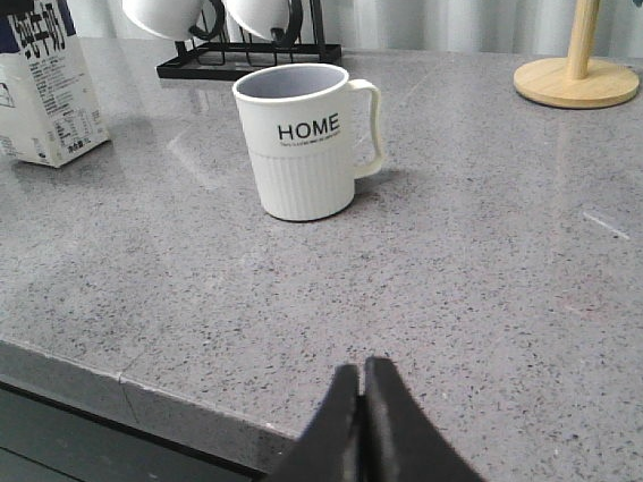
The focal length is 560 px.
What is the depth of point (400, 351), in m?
0.307
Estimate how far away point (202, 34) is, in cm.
72.6
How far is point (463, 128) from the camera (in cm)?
54.8
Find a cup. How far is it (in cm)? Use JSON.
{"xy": [293, 107], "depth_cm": 36.5}
